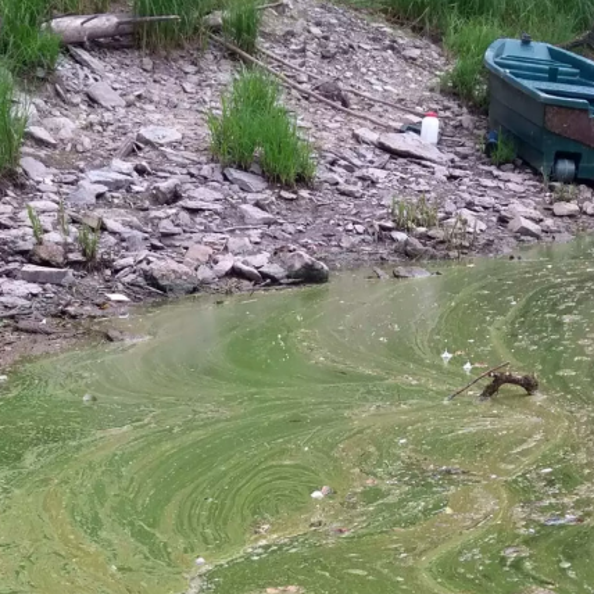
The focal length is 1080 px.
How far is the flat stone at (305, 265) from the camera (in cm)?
435.2
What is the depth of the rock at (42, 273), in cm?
400.4
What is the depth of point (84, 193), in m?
4.641
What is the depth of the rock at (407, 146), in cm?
605.5
